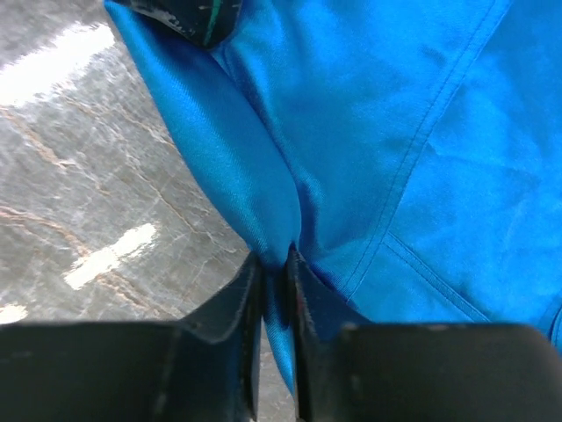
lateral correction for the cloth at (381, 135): right
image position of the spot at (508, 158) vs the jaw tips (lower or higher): higher
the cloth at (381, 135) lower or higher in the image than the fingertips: higher
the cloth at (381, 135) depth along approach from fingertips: 0.045m
